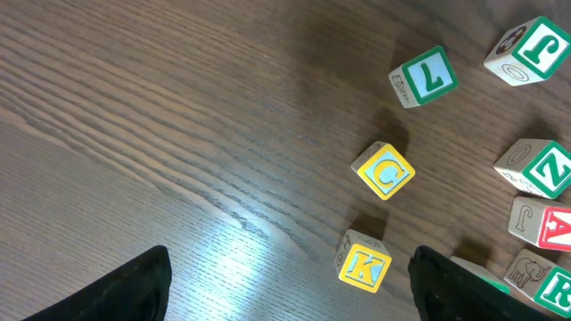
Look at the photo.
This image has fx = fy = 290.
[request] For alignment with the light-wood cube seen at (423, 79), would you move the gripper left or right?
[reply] Right.
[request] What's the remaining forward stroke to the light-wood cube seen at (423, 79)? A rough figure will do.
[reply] 5 inches.
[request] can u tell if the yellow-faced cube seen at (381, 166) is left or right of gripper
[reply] Right.
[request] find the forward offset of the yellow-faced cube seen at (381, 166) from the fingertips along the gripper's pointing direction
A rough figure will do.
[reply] 4 inches.
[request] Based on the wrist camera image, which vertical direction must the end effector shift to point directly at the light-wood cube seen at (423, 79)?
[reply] Up.
